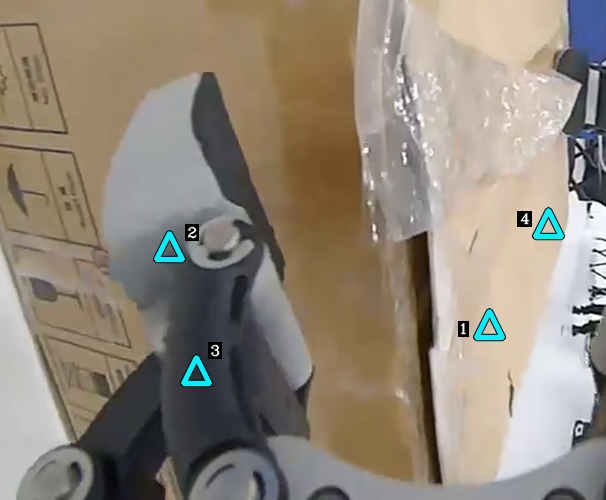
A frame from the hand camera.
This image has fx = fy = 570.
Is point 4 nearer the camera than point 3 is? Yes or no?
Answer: No
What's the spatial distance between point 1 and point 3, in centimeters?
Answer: 17.4
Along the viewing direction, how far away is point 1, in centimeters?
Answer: 23.0
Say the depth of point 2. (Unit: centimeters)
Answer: 9.5
